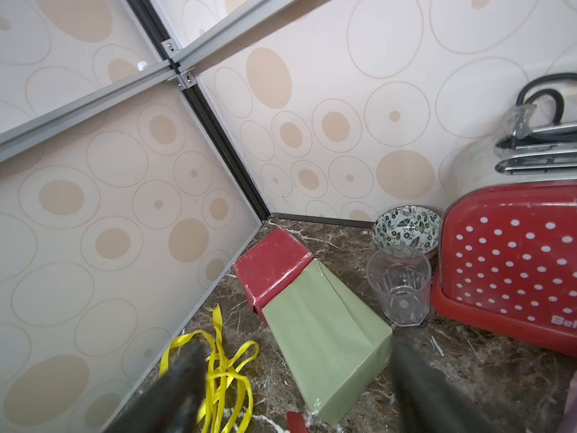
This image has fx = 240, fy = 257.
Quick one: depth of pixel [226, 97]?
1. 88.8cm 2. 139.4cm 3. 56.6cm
3. 56.6cm
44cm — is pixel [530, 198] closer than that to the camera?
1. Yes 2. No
1. Yes
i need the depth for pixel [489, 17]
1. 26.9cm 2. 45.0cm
1. 26.9cm
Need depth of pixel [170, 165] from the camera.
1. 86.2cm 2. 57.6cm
2. 57.6cm
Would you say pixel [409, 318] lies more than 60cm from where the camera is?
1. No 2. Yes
1. No
